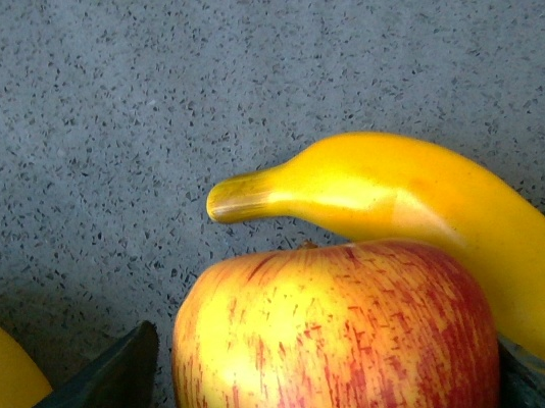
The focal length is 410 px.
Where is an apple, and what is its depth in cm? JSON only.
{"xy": [333, 366], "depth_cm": 6.5}
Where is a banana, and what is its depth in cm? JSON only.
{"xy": [364, 186], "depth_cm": 12.4}
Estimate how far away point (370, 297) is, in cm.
6.9
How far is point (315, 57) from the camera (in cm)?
18.5
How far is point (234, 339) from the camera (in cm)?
7.2
